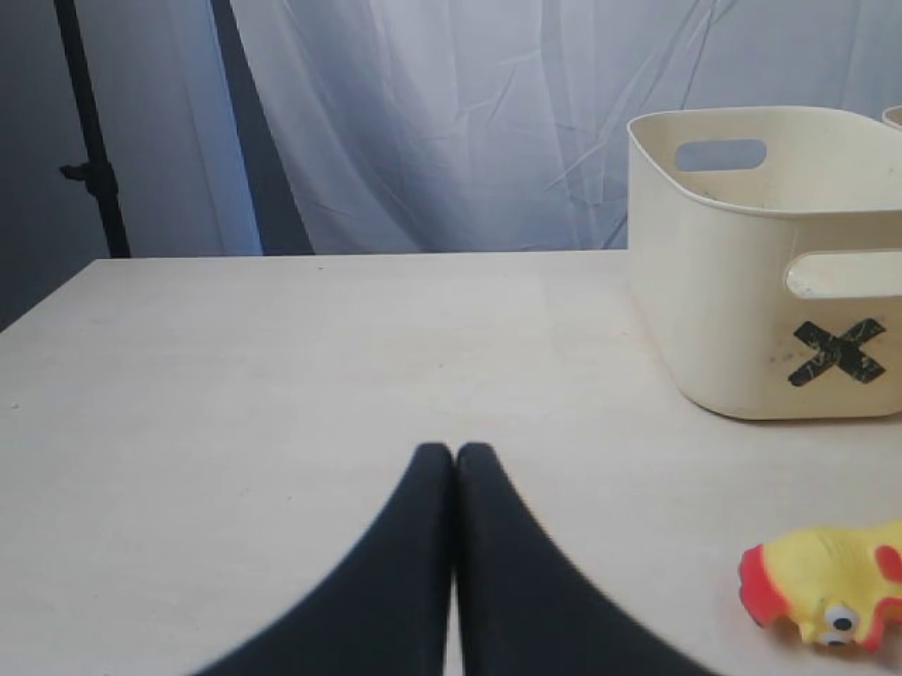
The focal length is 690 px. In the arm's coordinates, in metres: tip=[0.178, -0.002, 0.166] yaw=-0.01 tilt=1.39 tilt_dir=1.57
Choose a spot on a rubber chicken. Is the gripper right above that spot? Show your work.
Rubber chicken: pixel (832, 580)
Going straight down, the gripper lands: below the picture
Offset right in the picture ~ 0.153 m
Offset up in the picture ~ 0.105 m
Picture right, in the arm's axes = (cos(yaw), sin(yaw)) = (cos(-0.01), sin(-0.01)) = (1.000, -0.010)
Picture up, in the arm's axes = (-sin(yaw), cos(yaw)) = (0.010, 1.000)
Move = offset right * picture right + offset up * picture up = 0.153 * (1.000, -0.010) + 0.105 * (0.010, 1.000) = (0.154, 0.103) m
New position = tip + move = (0.178, -0.002) + (0.154, 0.103) = (0.332, 0.101) m
Length of the move = sqrt(0.154**2 + 0.103**2) = 0.185 m
Lined up (within 0.02 m)? 0.185 >= 0.02, so no
